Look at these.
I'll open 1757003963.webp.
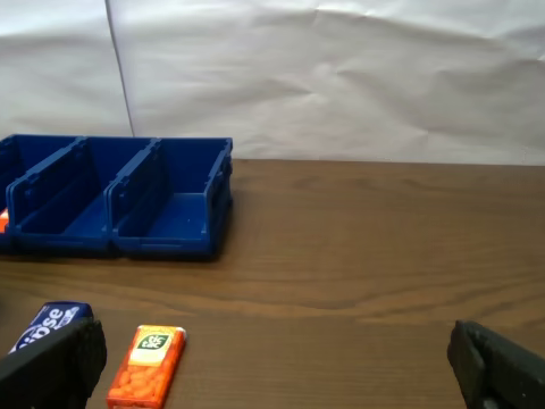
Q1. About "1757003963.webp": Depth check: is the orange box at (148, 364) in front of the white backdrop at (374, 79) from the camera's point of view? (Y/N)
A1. Y.

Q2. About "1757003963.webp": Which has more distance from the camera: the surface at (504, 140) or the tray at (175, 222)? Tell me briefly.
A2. The surface at (504, 140), by depth.

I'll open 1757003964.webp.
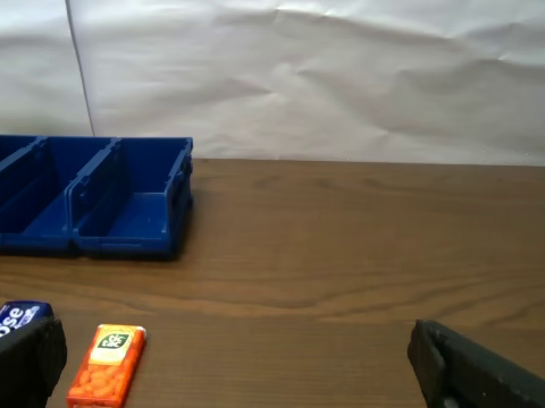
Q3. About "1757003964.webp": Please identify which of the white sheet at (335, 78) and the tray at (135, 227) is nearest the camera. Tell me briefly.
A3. Going with the tray.

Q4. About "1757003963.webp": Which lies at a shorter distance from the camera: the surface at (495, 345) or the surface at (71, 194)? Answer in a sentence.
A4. The surface at (495, 345) sits closer.

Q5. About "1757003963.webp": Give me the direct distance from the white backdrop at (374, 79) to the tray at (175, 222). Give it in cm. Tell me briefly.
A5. About 34.7 centimetres.

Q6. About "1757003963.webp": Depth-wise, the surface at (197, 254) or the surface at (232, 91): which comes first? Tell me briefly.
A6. The surface at (197, 254).

